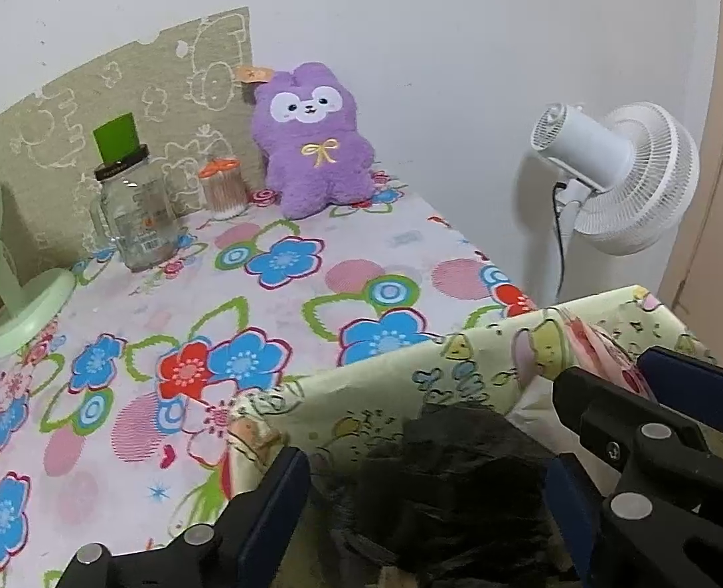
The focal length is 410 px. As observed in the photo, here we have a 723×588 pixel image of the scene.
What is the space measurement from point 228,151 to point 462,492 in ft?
1.860

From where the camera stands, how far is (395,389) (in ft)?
0.497

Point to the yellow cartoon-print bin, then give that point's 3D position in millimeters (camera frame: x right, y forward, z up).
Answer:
(475,349), at (44, 154, -21)

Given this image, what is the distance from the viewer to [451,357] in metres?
0.152

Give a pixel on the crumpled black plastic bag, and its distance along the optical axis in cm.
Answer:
(461, 542), 10.8 cm

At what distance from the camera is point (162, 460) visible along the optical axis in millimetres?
239

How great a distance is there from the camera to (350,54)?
0.526 m

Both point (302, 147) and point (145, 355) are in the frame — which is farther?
point (302, 147)

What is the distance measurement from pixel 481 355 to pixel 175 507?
0.203 metres

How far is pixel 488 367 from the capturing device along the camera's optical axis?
159mm

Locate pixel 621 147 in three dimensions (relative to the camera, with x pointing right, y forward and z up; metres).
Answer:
(0.395, 0.523, 0.249)

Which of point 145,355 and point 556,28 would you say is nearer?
point 145,355

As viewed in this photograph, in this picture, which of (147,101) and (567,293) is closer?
(147,101)

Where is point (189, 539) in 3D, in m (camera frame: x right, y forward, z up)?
(-0.039, 0.070, -0.049)

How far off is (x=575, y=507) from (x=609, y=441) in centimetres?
1.9

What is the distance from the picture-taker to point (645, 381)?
114 mm

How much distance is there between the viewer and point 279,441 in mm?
146

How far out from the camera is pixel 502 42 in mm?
566

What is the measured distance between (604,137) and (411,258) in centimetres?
40.6
